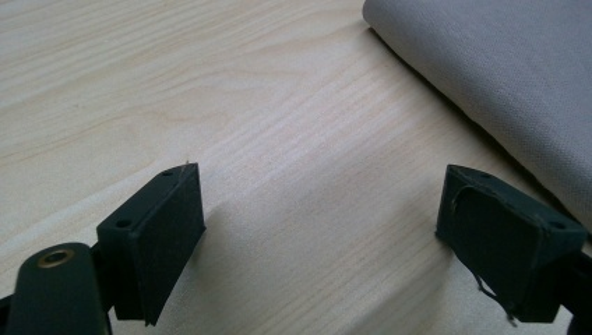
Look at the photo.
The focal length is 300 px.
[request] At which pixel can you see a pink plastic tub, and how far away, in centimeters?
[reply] no pink plastic tub in view
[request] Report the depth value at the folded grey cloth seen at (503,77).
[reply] ~10.0 centimeters
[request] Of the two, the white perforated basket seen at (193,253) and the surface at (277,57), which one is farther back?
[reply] no white perforated basket in view
